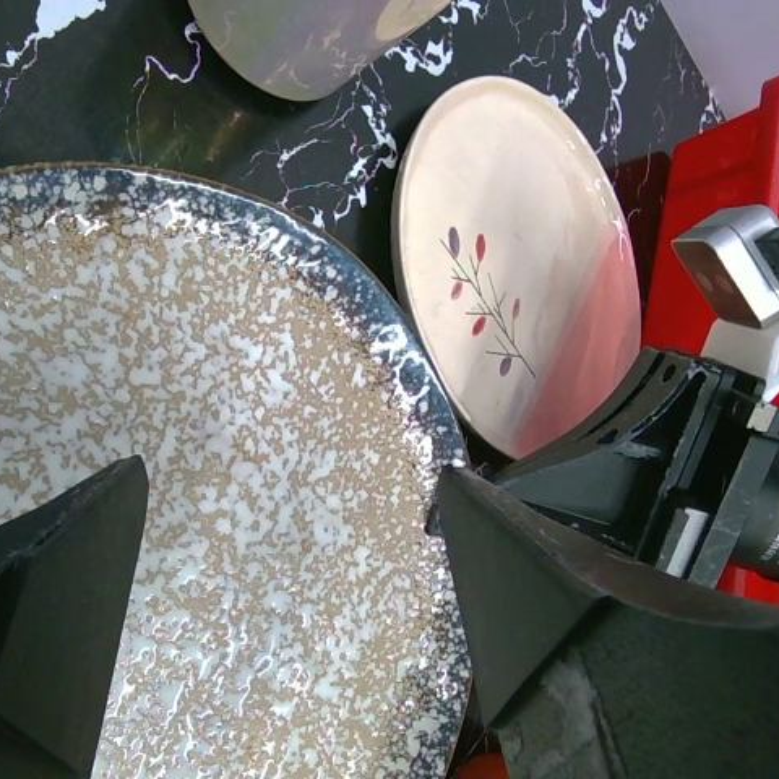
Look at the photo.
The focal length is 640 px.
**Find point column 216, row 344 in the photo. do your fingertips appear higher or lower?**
lower

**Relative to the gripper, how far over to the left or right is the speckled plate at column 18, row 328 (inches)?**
3.3 in to the left

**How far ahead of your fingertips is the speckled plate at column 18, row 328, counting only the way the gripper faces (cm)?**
5.3 cm

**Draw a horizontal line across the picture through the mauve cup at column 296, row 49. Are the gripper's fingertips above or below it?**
below

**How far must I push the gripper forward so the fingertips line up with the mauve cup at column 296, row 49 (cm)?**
15.9 cm

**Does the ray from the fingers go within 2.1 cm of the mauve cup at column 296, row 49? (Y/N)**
N

